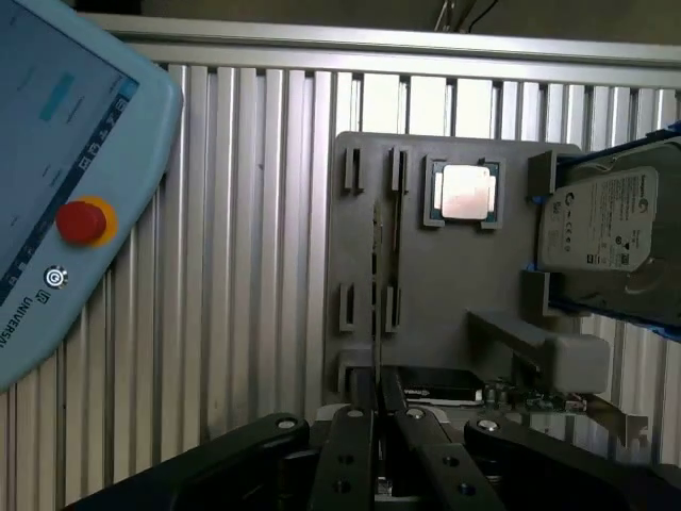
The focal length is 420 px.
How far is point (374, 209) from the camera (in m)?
0.344
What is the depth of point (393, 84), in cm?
35.1
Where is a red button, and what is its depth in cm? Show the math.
Location: (81, 220)
Opposite edges: (80, 201), (80, 244)
Size in the image = 244 - 201 = 43 px
Real size ≈ 3.0 cm
Depth = focal length · real size / size in the image = 420 · 3.0 / 43 = 29.3 cm
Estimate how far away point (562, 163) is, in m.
0.316
